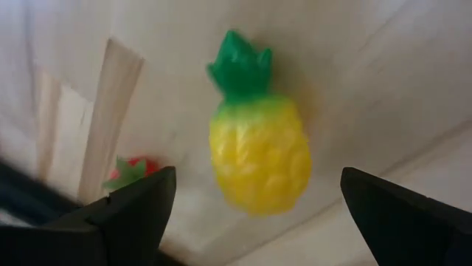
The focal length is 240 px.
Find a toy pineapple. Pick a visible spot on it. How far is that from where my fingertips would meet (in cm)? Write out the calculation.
Where the fingertips would meet: at (260, 177), depth ≈ 11.0 cm
Toy pineapple: at (258, 157), depth ≈ 10.2 cm
Forward = object depth − fingertip depth = 10.2 − 11.0 = -0.8 cm
Right of the fingertips ≈ -0.1 cm
Down from the fingertips ≈ -1.0 cm
Straight-line distance = √(forward² + right² + down²) = √((-0.8)² + (-0.1)² + (-1.0)²) = 1.3 cm
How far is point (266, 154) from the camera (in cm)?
10.2
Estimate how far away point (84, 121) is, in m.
0.178
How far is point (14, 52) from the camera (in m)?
0.157
